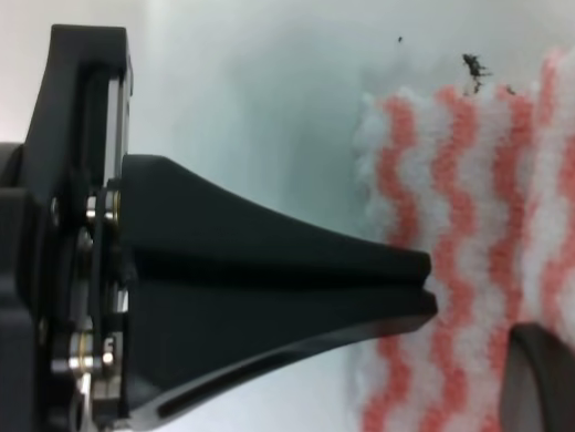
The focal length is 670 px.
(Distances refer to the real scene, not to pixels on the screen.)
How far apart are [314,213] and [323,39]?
46 millimetres

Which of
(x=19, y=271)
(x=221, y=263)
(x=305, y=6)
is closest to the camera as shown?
(x=19, y=271)

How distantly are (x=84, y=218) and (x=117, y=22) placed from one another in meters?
0.099

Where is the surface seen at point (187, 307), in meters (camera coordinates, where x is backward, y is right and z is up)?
(-0.118, -0.018, -0.016)

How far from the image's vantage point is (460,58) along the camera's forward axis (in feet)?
0.543

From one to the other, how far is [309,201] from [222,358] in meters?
0.076

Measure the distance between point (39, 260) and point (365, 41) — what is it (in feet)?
0.345

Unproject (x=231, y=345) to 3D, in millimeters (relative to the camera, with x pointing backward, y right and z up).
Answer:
(-117, -10, -22)

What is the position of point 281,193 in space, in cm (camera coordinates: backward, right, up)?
(-18.7, -0.2, 0.6)

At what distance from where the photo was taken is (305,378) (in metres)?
0.190

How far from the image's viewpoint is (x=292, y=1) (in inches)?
7.09

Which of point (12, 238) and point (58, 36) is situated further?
point (58, 36)

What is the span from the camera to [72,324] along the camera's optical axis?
11.2 centimetres

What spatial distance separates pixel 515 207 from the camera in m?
0.137

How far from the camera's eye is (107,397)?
0.370ft

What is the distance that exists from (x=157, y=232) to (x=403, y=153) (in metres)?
0.064

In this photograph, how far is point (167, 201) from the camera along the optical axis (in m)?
0.124

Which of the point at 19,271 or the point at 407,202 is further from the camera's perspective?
the point at 407,202

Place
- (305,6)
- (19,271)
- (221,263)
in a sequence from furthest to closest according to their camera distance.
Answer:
(305,6), (221,263), (19,271)

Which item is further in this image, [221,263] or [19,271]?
[221,263]

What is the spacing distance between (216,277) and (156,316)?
0.044 feet

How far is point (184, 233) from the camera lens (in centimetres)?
12.2

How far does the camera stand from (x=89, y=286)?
116 mm
